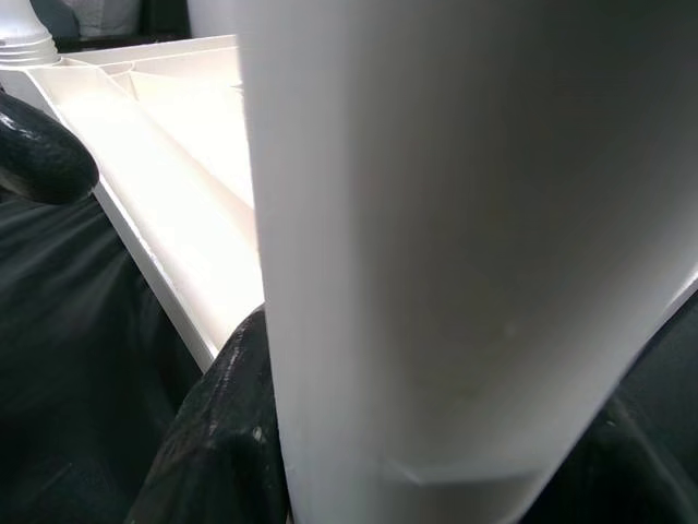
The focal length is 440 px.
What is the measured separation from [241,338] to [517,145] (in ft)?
0.159

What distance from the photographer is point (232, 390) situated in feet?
0.201

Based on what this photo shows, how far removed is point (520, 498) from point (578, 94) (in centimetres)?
5.3

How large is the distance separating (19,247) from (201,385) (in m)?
0.210

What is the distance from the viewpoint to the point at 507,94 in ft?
0.143

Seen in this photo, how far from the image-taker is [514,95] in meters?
0.044

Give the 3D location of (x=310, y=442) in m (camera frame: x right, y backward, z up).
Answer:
(-0.005, -0.060, -0.025)

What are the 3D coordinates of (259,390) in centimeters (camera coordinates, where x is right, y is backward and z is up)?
(-1.2, -6.1, -1.8)

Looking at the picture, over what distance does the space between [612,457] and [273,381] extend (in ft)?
0.154

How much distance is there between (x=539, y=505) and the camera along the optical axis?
0.062m

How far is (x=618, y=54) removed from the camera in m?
0.042

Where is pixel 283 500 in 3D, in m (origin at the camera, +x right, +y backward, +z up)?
(-0.009, -0.062, -0.034)

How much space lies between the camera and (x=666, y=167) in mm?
47

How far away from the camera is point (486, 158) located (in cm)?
4.7

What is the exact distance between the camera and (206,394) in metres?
0.062

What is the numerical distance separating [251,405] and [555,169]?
0.047 meters

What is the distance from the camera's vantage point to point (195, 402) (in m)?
0.061
